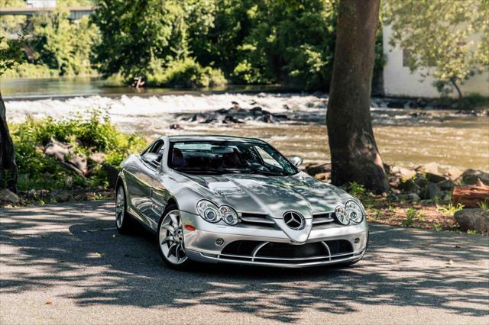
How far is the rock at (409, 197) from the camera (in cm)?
1428.9
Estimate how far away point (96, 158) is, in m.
17.469
